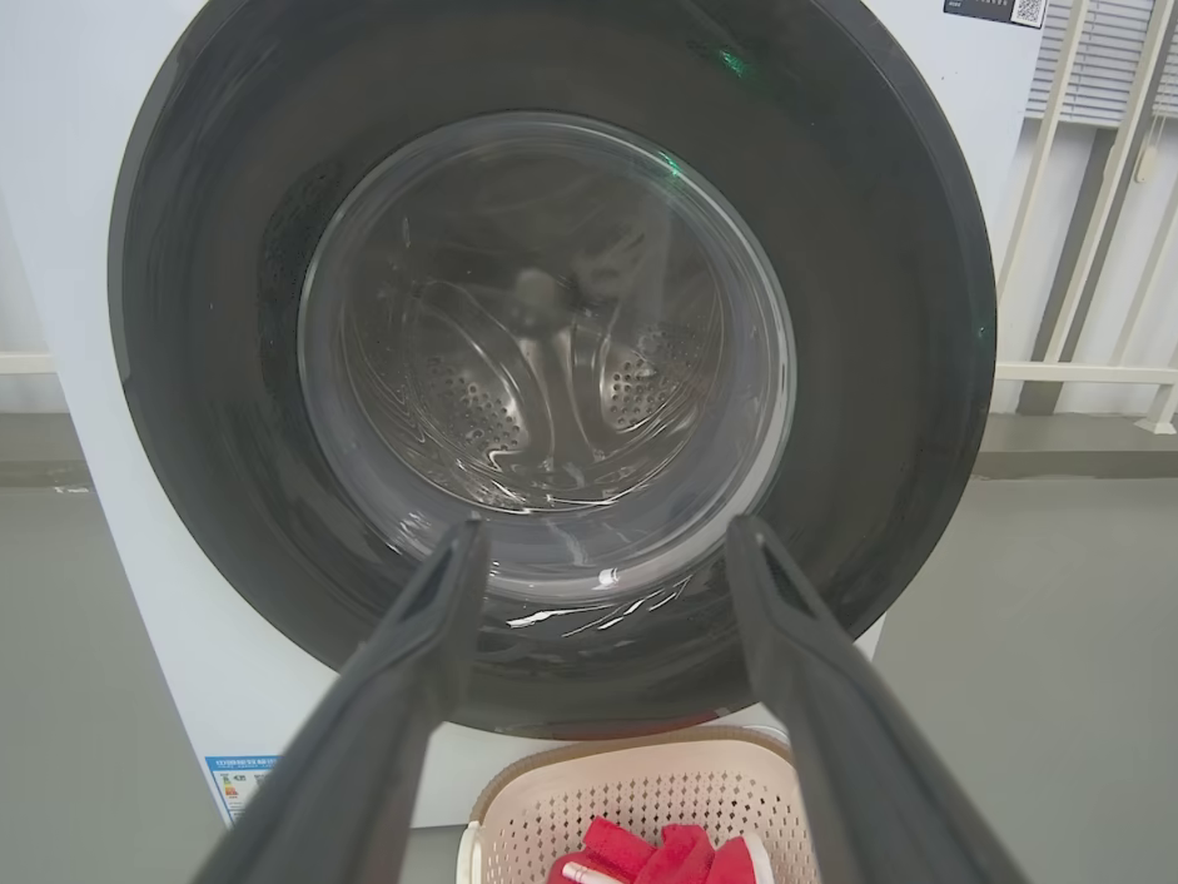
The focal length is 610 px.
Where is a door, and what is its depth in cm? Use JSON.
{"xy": [218, 313], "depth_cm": 32.8}
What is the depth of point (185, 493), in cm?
36.0
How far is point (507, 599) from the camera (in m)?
0.43
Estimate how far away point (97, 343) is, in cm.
34.5
